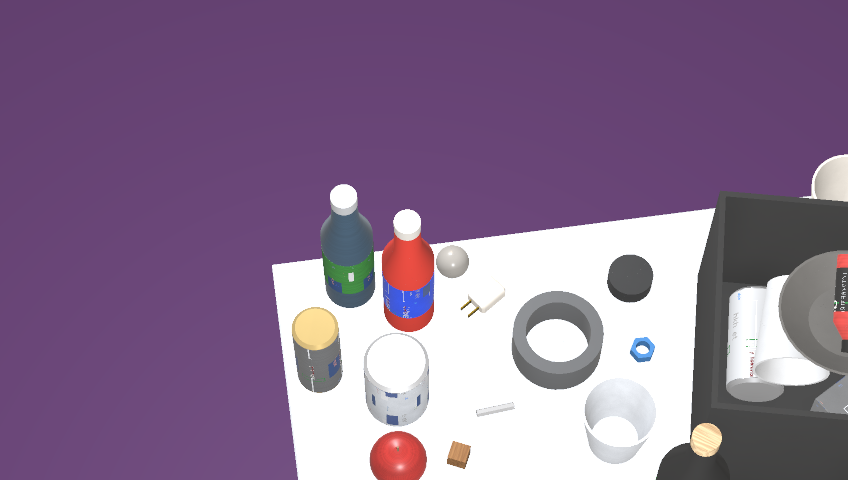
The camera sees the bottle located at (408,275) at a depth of 2.4 meters.
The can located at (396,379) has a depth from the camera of 2.4 meters.
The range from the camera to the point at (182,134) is 3.6 meters.
